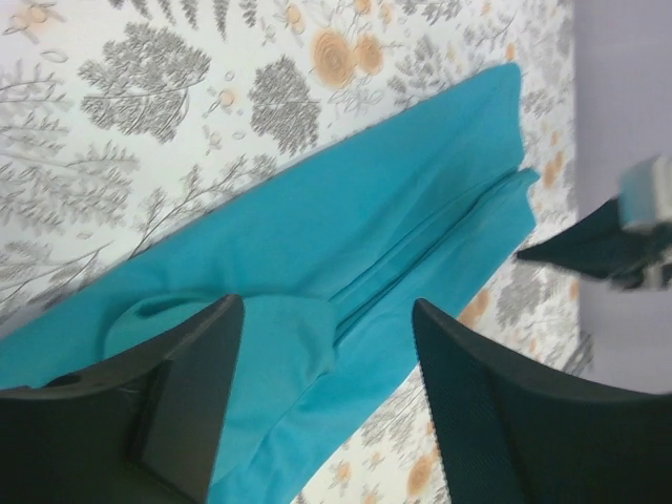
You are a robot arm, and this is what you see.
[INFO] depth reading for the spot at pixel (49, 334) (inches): 7.5
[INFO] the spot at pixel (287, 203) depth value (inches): 10.9
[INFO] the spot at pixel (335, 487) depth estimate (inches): 13.7
